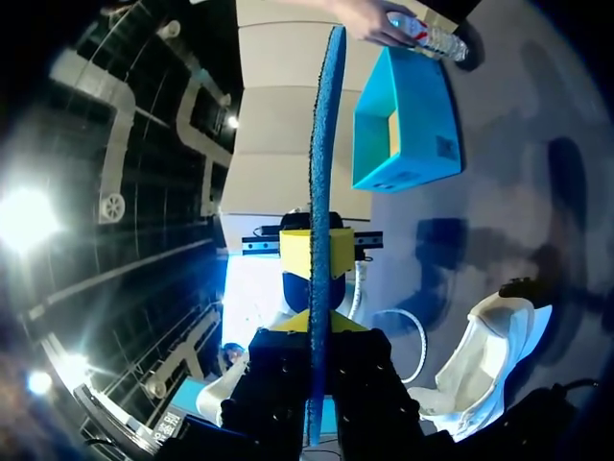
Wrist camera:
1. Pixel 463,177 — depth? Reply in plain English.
Maybe 29.8 centimetres.
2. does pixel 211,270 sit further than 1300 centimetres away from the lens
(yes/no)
No.
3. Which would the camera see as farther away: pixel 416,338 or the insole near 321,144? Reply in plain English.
The farther one is pixel 416,338.
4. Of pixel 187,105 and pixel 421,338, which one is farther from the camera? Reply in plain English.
That would be pixel 187,105.
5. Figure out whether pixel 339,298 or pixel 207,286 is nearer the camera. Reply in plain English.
Pixel 339,298 is in front.
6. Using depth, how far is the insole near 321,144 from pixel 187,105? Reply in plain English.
I get 534.8 centimetres.
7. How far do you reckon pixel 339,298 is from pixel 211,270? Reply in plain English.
Around 612.1 centimetres.
